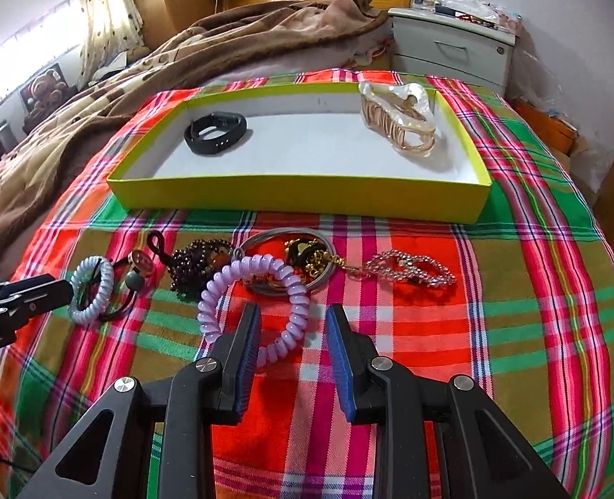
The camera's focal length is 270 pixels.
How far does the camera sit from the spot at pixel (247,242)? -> about 0.158m
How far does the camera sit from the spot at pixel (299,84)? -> about 0.236m
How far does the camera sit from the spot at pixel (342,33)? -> about 0.554m
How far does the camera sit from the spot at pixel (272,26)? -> about 0.815m
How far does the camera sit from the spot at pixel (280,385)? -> about 0.112m
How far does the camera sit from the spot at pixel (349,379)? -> about 0.075m
